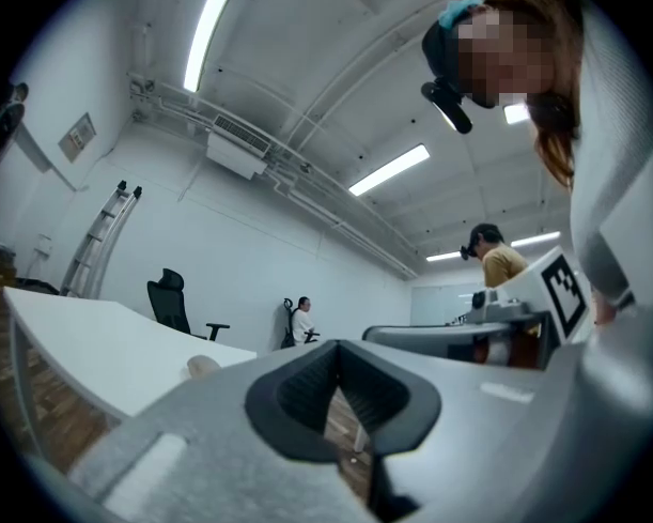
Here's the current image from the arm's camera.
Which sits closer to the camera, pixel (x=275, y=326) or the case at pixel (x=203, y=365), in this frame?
The case at pixel (x=203, y=365).

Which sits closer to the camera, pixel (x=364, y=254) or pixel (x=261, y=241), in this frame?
Pixel (x=261, y=241).

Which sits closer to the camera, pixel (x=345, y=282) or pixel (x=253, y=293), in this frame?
Pixel (x=253, y=293).

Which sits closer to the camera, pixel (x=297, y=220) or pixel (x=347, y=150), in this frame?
Pixel (x=347, y=150).

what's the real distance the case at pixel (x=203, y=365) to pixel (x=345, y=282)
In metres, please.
3.23 metres.

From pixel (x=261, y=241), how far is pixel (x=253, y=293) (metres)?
0.84 metres.

